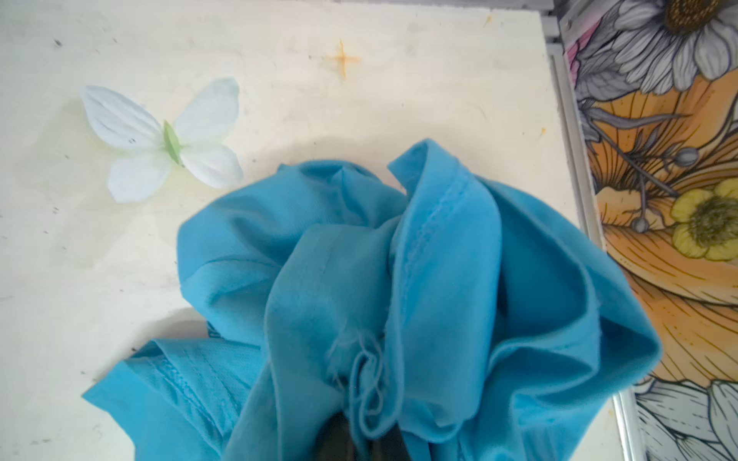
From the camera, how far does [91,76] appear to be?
18.5cm

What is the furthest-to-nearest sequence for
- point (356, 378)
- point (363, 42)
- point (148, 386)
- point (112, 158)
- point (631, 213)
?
1. point (631, 213)
2. point (363, 42)
3. point (112, 158)
4. point (148, 386)
5. point (356, 378)

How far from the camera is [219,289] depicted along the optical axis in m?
0.142

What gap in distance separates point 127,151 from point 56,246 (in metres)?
0.073

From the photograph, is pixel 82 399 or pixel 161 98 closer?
pixel 82 399

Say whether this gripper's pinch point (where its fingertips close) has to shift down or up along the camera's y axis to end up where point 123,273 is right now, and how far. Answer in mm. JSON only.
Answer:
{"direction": "up", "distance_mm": 32}

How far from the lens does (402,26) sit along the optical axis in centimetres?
22.9

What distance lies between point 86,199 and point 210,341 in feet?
0.409

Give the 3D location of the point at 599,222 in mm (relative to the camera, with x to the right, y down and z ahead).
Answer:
(273, -24, 296)

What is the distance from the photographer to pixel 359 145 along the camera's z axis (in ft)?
0.690

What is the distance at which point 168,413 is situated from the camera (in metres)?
0.161

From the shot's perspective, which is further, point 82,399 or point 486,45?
point 486,45

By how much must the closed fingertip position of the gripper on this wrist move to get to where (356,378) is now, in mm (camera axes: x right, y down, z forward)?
(0, -12, -16)

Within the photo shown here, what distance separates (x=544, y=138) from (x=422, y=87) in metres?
0.123

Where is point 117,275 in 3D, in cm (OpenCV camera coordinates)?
(-16.4, 2.0, 17.3)

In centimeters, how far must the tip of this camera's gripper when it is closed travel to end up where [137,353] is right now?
16.2

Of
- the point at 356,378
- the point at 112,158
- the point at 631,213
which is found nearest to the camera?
the point at 356,378

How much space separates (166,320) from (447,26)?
322 mm

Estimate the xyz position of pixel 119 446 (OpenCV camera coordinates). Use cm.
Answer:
(-15.4, 12.0, 16.3)

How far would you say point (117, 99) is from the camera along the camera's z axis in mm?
185

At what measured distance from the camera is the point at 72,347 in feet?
0.541

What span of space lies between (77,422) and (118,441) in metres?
0.027

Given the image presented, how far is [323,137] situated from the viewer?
0.206m

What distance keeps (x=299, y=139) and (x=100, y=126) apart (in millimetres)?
136

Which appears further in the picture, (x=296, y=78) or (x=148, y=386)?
(x=296, y=78)

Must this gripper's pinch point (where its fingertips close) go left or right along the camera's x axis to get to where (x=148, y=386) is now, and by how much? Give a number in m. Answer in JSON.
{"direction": "left", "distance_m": 0.131}

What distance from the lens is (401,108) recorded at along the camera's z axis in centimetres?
22.0
